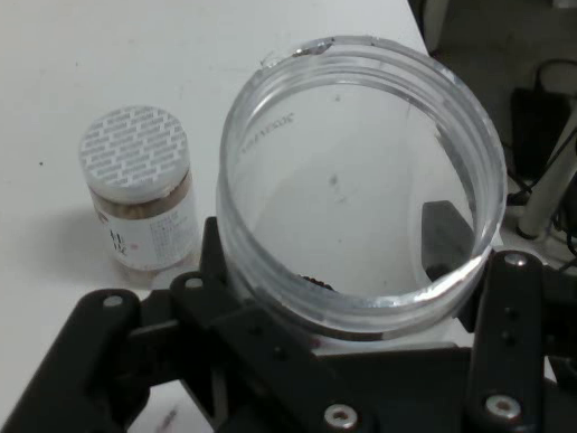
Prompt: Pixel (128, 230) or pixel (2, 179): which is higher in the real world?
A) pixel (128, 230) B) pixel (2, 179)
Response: A

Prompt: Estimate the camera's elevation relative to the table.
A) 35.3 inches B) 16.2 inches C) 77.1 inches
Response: B

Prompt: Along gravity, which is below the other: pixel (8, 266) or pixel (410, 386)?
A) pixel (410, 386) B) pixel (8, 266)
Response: B

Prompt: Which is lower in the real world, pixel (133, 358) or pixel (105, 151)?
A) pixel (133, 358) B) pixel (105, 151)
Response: B

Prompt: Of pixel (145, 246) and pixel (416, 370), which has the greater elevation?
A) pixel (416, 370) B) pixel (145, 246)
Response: A

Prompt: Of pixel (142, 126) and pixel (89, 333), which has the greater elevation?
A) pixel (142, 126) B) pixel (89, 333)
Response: B

